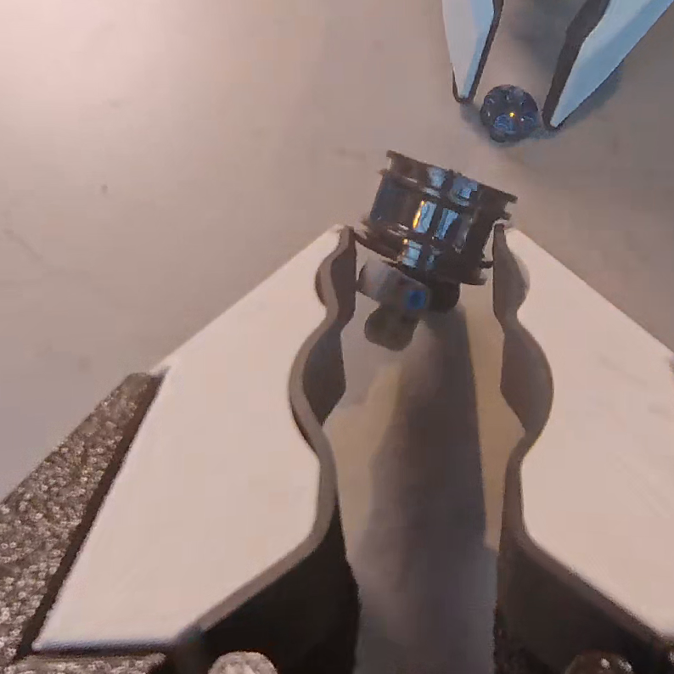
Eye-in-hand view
If you measured straight from the point at x=111, y=17 to the point at x=658, y=603 with a ruler, what would you get? Use a full sentence.
distance from the point at x=111, y=17 to the point at x=658, y=603 is roughly 198 millimetres
Looking at this photo, what's the depth of the point at x=111, y=17? Use a full sentence.
Looking through the camera, the point at x=111, y=17 is about 196 millimetres away.
I want the one farther from the camera, the point at x=468, y=502 or the point at x=300, y=414. Use a full sentence.
Seen from the camera, of the point at x=468, y=502 and the point at x=300, y=414 the further one is the point at x=468, y=502.
So how far is the point at x=391, y=34 from the point at x=300, y=414? Use a full sentence.
Measured in 3D, the distance from the point at x=391, y=34 to the point at x=300, y=414 is 148 millimetres.
At what distance from the camera does the point at x=391, y=34 appear? Use a full sentence.
The depth of the point at x=391, y=34 is 198 millimetres.
Please give distance of the point at x=468, y=502 from the point at x=84, y=268. Use a full sentence.
From the point at x=468, y=502 to the point at x=84, y=268 it is 108 millimetres.
What distance is the point at x=84, y=268 from the camera at? Use a full sentence.
From where the picture was taken, the point at x=84, y=268 is about 176 millimetres away.
Find which of the point at x=395, y=367 and the point at x=658, y=603 lies farther from the camera. Use a full sentence.
Comparing the point at x=395, y=367 with the point at x=658, y=603, the object at greater depth is the point at x=395, y=367.
